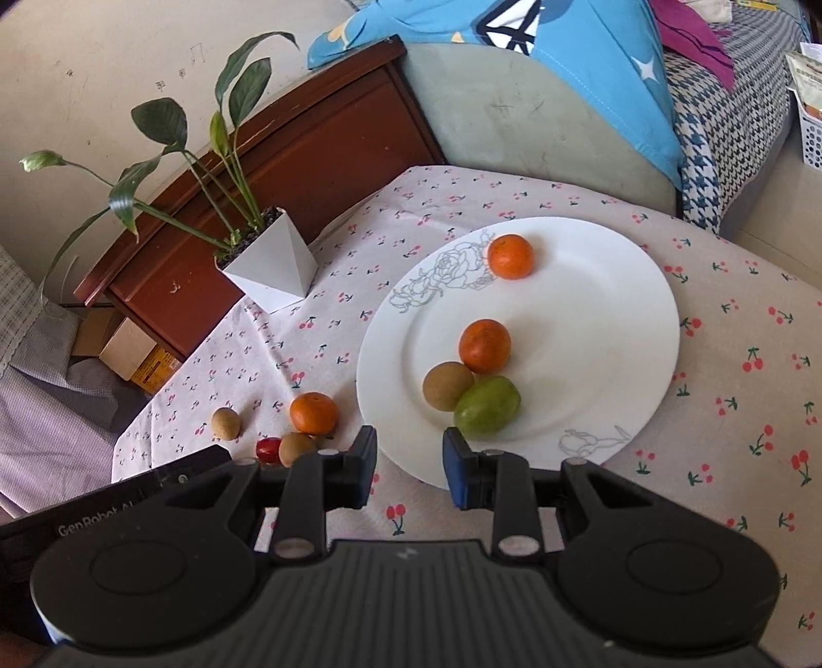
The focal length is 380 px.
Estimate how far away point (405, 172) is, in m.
0.473
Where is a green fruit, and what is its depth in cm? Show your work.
Location: (489, 404)
Edge pixels: (471, 387), (502, 427)
Span in pixels = √((502 − 471)² + (427 − 387)²) = 51 px
Actual span ≈ 2.5 cm
Depth = focal length × actual span ÷ span in pixels = 380 × 2.5 ÷ 51 = 18.6 cm
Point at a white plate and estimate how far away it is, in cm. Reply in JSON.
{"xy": [592, 323], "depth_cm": 20.7}
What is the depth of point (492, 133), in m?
0.385
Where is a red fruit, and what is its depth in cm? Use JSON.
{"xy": [266, 448], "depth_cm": 25.7}
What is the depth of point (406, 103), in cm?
43.1
